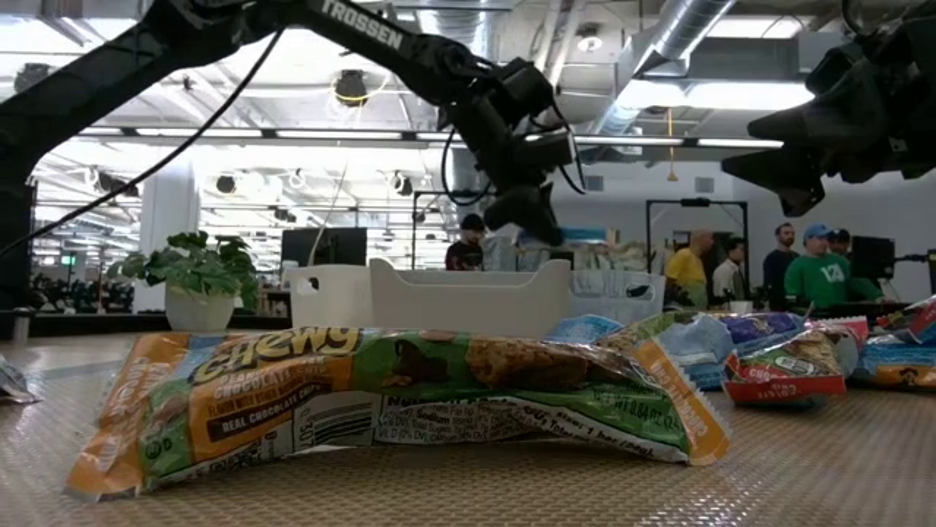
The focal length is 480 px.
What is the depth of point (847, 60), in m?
0.379
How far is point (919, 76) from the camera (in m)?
0.296
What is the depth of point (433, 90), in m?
0.568
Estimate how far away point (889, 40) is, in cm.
31.6
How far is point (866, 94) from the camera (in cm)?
32.8
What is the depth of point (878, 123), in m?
0.319
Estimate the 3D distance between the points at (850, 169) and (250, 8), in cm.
60.0
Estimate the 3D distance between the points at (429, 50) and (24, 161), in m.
0.393
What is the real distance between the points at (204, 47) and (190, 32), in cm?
3.2
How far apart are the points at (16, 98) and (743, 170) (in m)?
0.609
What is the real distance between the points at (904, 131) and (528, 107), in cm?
37.3
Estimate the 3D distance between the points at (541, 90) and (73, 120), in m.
0.487
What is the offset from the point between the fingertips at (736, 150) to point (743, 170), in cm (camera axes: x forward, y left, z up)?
2.0, -1.7, -1.3
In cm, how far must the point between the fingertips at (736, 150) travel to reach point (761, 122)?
3.1
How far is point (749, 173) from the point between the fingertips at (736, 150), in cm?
3.3
